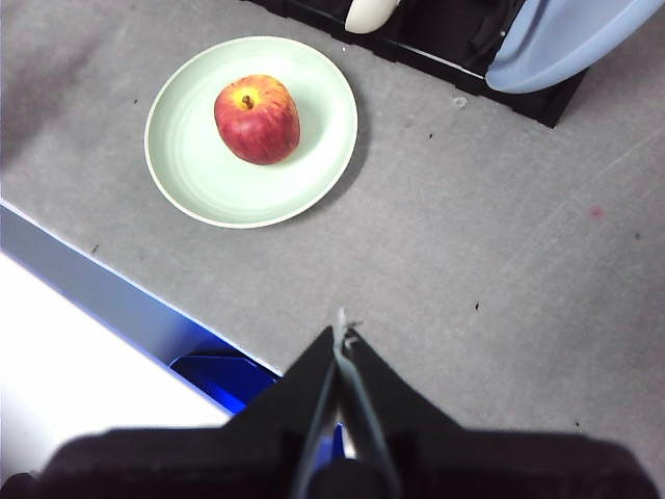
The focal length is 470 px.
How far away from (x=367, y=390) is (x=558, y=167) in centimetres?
39.1

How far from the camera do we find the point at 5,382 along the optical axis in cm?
40.8

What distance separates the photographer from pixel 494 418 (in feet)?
1.20

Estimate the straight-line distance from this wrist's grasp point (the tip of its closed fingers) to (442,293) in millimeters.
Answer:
277

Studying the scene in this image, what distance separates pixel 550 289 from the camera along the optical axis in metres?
0.39

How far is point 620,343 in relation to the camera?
37.3 centimetres

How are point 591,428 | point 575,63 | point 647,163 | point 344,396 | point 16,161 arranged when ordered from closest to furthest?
point 344,396 → point 575,63 → point 591,428 → point 647,163 → point 16,161

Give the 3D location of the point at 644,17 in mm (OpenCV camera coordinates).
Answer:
(191, -145, 293)

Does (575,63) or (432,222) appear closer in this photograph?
(575,63)

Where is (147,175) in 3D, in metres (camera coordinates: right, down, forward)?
(-0.187, -0.070, 0.454)

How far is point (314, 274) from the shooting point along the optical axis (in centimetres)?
41.2

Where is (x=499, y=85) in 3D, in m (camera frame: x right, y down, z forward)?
(0.132, -0.135, 0.392)

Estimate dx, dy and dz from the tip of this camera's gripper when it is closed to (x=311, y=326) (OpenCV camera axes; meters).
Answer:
(-0.025, 0.042, 0.265)

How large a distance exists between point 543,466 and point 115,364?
16.79 inches

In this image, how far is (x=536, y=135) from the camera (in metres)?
0.43

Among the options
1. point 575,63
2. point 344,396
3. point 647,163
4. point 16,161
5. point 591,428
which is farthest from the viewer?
point 16,161

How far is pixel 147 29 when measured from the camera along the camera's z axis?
0.51 metres

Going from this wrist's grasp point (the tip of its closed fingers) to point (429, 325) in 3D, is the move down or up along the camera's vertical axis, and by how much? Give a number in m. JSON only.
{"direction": "down", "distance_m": 0.039}

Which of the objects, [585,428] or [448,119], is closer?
[585,428]

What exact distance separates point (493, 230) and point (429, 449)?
37.6 cm

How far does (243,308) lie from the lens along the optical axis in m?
0.41

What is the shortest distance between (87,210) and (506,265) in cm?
38.8

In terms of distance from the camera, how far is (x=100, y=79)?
0.49 m

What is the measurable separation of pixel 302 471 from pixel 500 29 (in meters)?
0.46

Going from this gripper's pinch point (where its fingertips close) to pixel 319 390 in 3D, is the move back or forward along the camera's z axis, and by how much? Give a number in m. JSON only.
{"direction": "back", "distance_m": 0.041}

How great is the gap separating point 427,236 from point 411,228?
0.02m

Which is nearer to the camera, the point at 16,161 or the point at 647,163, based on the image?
the point at 647,163
